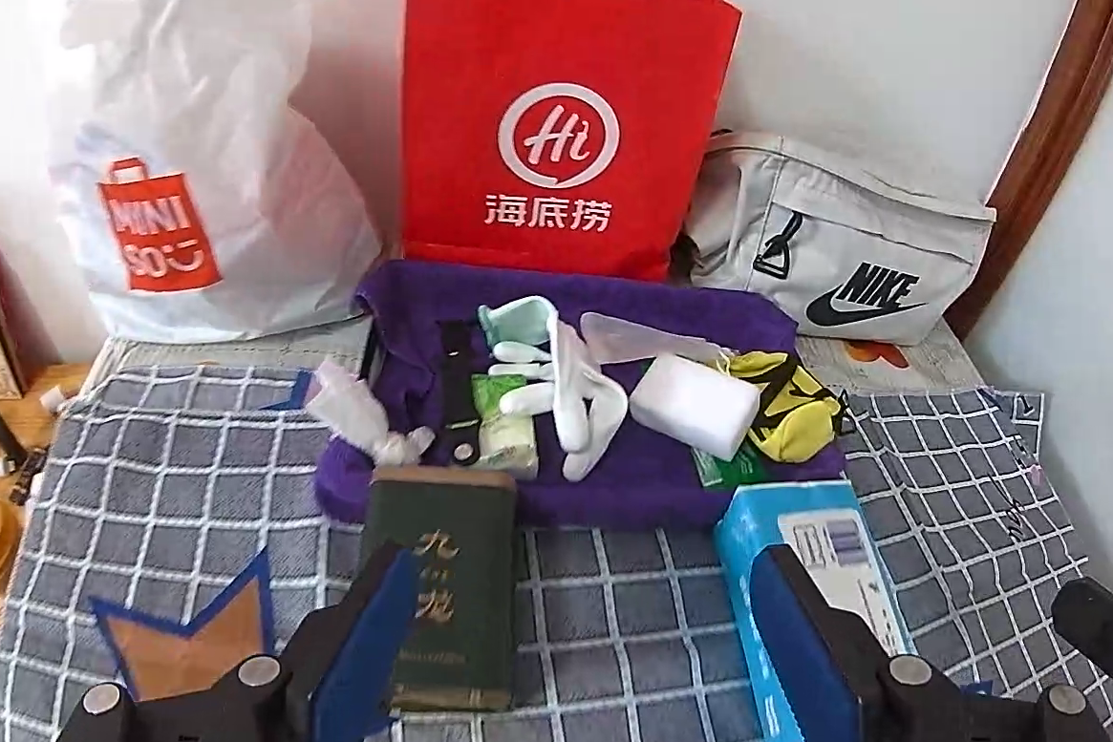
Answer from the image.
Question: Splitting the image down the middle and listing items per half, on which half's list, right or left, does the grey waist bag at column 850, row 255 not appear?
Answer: left

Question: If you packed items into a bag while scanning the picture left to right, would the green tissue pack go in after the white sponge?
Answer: no

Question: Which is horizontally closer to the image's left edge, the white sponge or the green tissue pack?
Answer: the green tissue pack

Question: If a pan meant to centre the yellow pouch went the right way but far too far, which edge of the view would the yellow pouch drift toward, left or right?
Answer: left

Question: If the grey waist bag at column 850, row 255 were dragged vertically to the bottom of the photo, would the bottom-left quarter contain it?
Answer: no

